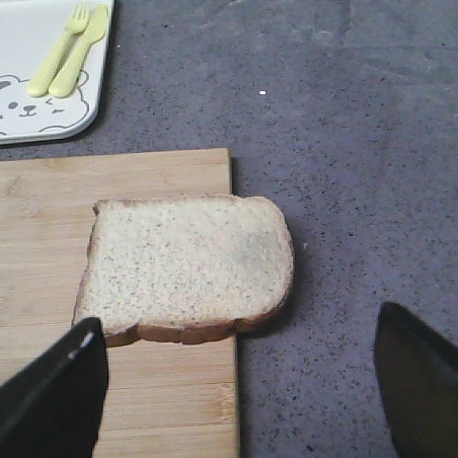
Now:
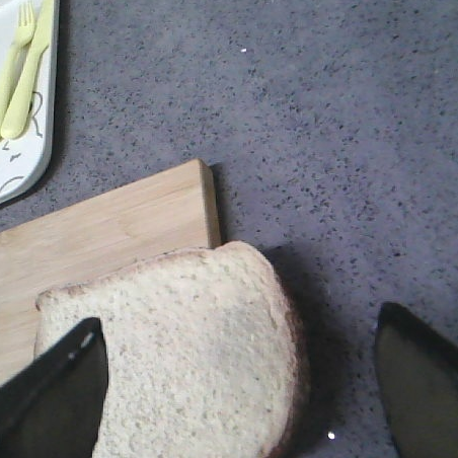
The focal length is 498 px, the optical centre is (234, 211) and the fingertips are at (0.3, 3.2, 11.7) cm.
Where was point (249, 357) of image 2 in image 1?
[261, 261]
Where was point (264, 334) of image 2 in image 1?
[273, 250]
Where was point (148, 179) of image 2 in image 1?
[186, 151]
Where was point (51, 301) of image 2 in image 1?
[108, 206]
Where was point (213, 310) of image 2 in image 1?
[238, 232]
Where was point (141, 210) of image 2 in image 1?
[178, 169]
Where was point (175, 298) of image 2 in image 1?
[211, 221]
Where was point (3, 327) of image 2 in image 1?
[47, 222]
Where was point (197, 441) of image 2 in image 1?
[220, 300]
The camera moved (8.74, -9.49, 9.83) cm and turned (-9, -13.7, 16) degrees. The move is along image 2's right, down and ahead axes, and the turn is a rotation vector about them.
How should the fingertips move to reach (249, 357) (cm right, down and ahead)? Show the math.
Same point in image 1: (261, 261)
Lens distortion: small
With the camera's turn undone = (261, 261) rotated by (9, 13.7, -16) degrees = (385, 157)
Shift in y = 157 - 357 = -200 px
Pixels from centre = 157 - 211 = -54 px
Depth = (focal length * move down - pixels from centre * move ahead) / shift = (498 * (-9.49) - (-54) * 9.83) / (-200) = (-4726.02 - (-530.82)) / (-200) = -4195.2 / (-200) = 21.0 cm
Right of the camera = (x - centre x) * depth / focal length = (249 - 234) * 21.0 / 498 = 0.6 cm
Down from the camera = (y - centre y) * depth / focal length = (357 - 211) * 21.0 / 498 = 6.2 cm
Offset = (right, down, depth) - fingertips = (0.6, 6.2, 21.0) - (0.3, 3.2, 11.7) = (0.3, 3.0, 9.3) cm
Between the fingers? no
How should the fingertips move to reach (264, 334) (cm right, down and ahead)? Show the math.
Same point in image 1: (273, 250)
Lens distortion: small
With the camera's turn undone = (273, 250) rotated by (9, 13.7, -16) degrees = (395, 142)
Shift in y = 142 - 334 = -192 px
Pixels from centre = 142 - 211 = -69 px
Depth = (focal length * move down - pixels from centre * move ahead) / shift = (498 * (-9.49) - (-69) * 9.83) / (-192) = (-4726.02 - (-678.27)) / (-192) = -4047.75 / (-192) = 21.1 cm
Right of the camera = (x - centre x) * depth / focal length = (264 - 234) * 21.1 / 498 = 1.3 cm
Down from the camera = (y - centre y) * depth / focal length = (334 - 211) * 21.1 / 498 = 5.2 cm
Offset = (right, down, depth) - fingertips = (1.3, 5.2, 21.1) - (0.3, 3.2, 11.7) = (1.0, 2.0, 9.4) cm
Between the fingers? no
